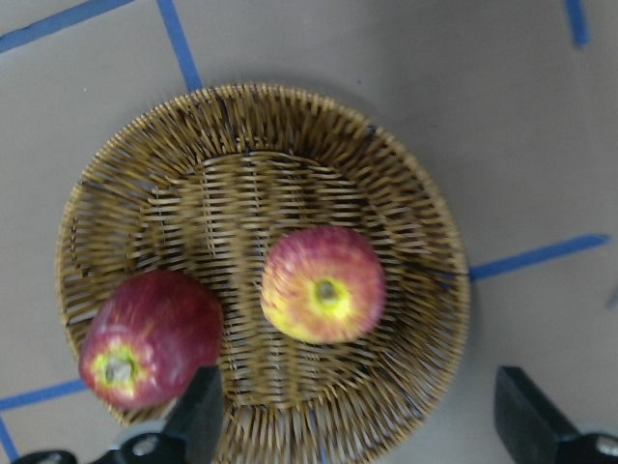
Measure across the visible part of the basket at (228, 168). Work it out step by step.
True size ≈ 23.9 cm
Opposite edges: (102, 147), (439, 399)
Size in pixels = sqrt((439 - 102)^2 + (399 - 147)^2) = 421 px
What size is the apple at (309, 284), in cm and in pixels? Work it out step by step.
True size ≈ 6.1 cm
Opposite edges: (262, 284), (384, 284)
Size in pixels = 384 - 262 = 122 px
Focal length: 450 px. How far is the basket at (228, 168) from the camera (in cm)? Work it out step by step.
Depth = focal length * true size / size in pixels = 450 * 23.9 / 421 = 25.5 cm
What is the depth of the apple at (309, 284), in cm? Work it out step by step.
Depth = focal length * true size / size in pixels = 450 * 6.1 / 122 = 22.5 cm
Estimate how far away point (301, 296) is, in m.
0.215
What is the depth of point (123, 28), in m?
0.259
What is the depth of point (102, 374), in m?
0.219
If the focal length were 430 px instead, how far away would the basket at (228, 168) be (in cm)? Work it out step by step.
Depth = focal length * true size / size in pixels = 430 * 23.9 / 421 = 24.4 cm
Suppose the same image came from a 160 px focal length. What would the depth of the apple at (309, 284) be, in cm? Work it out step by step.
Depth = focal length * true size / size in pixels = 160 * 6.1 / 122 = 8.0 cm
